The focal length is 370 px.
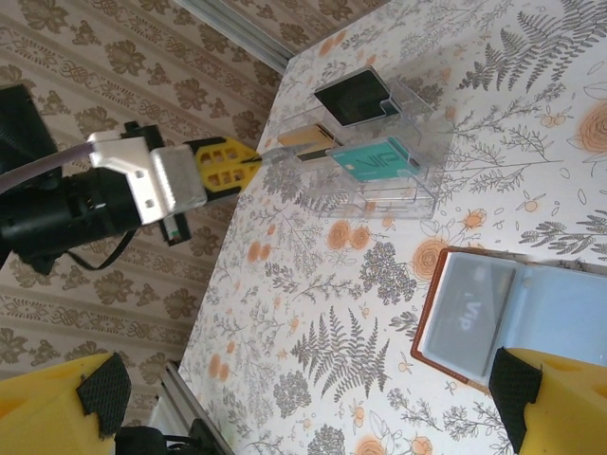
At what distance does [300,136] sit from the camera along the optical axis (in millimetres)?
451

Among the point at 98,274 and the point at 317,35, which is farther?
the point at 317,35

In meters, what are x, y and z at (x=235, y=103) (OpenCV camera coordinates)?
(-0.159, -0.278, 0.831)

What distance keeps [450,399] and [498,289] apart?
0.318 ft

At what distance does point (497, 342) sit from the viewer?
0.272 meters

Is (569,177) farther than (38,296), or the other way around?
(38,296)

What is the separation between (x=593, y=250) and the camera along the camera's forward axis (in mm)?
254

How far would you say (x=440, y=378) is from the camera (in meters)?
0.308

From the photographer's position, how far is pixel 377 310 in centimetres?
38.8

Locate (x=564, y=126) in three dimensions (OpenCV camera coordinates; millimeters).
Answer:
(210, -82, 297)

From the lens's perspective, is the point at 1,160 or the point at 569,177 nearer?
the point at 1,160

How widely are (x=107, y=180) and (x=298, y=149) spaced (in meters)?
0.251

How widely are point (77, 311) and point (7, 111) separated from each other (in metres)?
0.554

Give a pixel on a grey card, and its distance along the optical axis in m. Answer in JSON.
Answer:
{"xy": [469, 318], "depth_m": 0.295}

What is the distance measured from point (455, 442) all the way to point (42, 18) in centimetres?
84.7

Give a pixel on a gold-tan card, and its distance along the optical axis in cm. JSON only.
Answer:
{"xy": [305, 137], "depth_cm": 44.7}

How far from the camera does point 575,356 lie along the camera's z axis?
23.4 cm

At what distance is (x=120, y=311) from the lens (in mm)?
727

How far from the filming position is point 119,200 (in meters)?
0.284
